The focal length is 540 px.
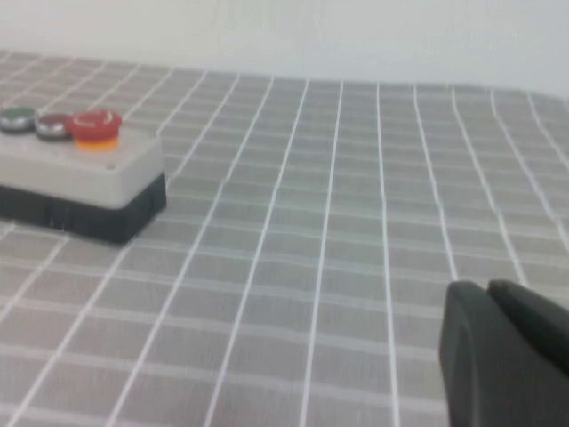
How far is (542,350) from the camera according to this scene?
72mm

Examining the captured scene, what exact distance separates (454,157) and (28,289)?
1.327 feet

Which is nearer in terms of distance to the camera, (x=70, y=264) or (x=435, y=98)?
(x=70, y=264)

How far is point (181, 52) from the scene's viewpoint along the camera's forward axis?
2.467ft

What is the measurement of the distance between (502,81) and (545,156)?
7.51 inches

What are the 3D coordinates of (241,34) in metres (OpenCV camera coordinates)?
(-0.048, -0.249, 0.724)

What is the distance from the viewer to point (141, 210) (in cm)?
41.5

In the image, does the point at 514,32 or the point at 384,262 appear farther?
the point at 514,32

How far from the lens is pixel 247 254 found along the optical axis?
39.8cm

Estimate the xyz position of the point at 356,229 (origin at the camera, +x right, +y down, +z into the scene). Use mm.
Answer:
(64, 8, 430)

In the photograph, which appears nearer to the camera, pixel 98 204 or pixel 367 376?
pixel 367 376

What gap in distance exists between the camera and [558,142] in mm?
580

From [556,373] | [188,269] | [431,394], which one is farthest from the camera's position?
[188,269]

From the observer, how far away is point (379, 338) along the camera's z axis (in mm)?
329

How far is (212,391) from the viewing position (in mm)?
293

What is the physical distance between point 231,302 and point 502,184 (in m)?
0.292

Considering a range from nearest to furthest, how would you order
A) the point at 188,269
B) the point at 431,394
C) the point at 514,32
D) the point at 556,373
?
the point at 556,373, the point at 431,394, the point at 188,269, the point at 514,32

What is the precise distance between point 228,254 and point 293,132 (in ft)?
0.765

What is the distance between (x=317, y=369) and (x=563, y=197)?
1.004 ft

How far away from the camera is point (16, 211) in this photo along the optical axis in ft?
1.347

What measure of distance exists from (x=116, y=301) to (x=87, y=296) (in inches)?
0.79

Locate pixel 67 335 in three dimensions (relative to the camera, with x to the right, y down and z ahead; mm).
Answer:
(-126, 70, 325)

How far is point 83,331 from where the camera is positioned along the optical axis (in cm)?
32.9
